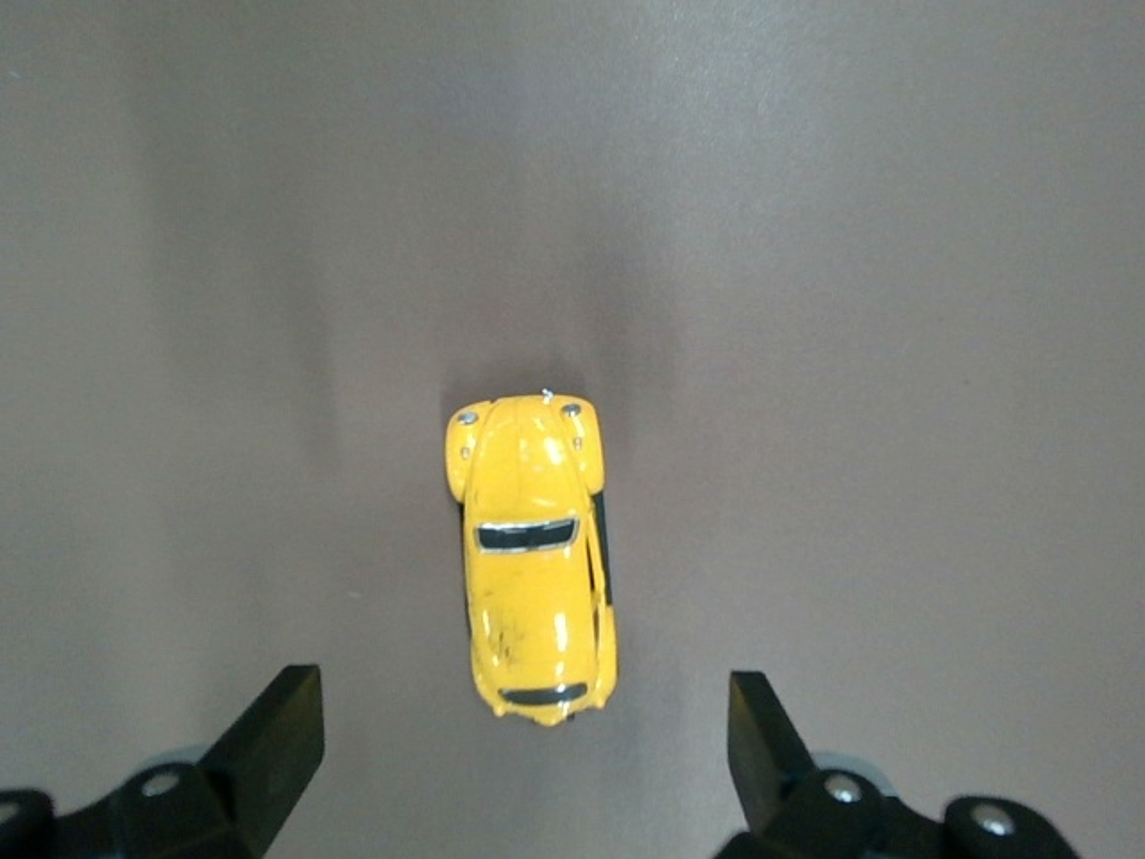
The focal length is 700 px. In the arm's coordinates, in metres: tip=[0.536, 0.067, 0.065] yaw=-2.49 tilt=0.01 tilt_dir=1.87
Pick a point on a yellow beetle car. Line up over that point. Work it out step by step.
Yellow beetle car: at (523, 455)
Going straight down, the gripper lands at: (538, 626)
Error right in the picture ≈ -0.004 m
Error up in the picture ≈ 0.049 m
Picture right, in the arm's axes = (cos(yaw), sin(yaw)) = (cos(-2.49), sin(-2.49)) = (-0.795, -0.606)
Picture up, in the arm's axes = (-sin(yaw), cos(yaw)) = (0.606, -0.795)
Move = error right · picture right + error up · picture up = -0.004 · (-0.795, -0.606) + 0.049 · (0.606, -0.795) = (0.033, -0.037) m
Goal = tip + move = (0.536, 0.067) + (0.033, -0.037) = (0.569, 0.030) m
Distance to move = √(0.033² + (-0.037)²) = 0.050 m
Already lined up (within 0.02 m)? 0.050 ≥ 0.02, so no
